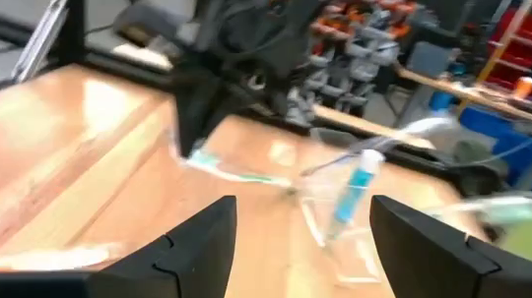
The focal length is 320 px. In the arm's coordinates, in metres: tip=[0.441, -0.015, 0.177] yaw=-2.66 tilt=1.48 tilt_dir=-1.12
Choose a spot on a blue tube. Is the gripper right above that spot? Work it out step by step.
Blue tube: at (356, 193)
Spot straight below the gripper: below the image
Offset right in the image ≈ 0.126 m
Offset up in the image ≈ 0.224 m
Image right, in the arm's axes = (cos(yaw), sin(yaw)) = (cos(-2.66), sin(-2.66)) = (-0.886, -0.463)
Image up, in the arm's axes = (-sin(yaw), cos(yaw)) = (0.463, -0.886)
Move = offset right × image right + offset up × image up = 0.126 × (-0.886, -0.463) + 0.224 × (0.463, -0.886) = (-0.008, -0.257) m
New position = tip + move = (0.441, -0.015) + (-0.008, -0.257) = (0.433, -0.272) m
Length of the move = √((-0.008)² + (-0.257)²) = 0.257 m
Lined up (within 0.02 m)? 0.257 ≥ 0.02, so no
